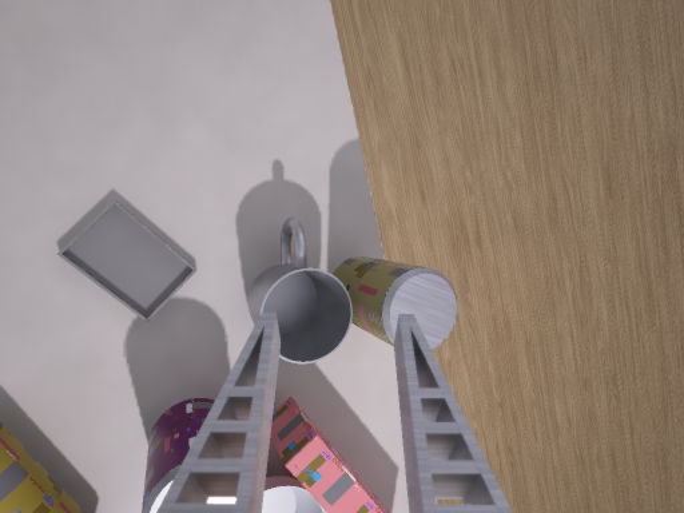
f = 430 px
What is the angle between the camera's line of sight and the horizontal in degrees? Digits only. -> 68
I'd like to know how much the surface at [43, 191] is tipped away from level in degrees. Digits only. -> 0
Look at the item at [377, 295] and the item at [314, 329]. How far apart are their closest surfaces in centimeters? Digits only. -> 0.7
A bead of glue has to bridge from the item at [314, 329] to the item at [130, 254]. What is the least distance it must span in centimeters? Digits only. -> 4.8
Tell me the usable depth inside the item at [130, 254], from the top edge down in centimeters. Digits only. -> 0.8
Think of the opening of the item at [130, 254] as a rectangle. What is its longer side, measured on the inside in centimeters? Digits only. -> 7.9
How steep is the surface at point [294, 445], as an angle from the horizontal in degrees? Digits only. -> 89
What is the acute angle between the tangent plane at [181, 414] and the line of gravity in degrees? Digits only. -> 0
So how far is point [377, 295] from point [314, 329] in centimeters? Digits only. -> 9.4
